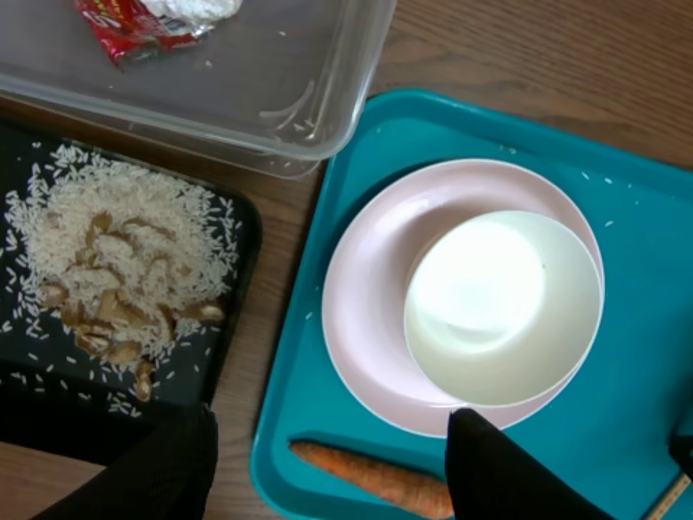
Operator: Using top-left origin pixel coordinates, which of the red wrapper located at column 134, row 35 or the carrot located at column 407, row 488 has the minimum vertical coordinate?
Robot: the red wrapper
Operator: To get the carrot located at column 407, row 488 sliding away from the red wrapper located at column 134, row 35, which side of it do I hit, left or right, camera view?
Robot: left
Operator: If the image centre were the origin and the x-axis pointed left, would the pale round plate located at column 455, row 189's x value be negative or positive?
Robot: negative
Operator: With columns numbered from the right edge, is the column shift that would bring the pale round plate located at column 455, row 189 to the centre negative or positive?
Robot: positive
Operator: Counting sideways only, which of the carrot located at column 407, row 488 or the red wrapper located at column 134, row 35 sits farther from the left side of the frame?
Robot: the carrot
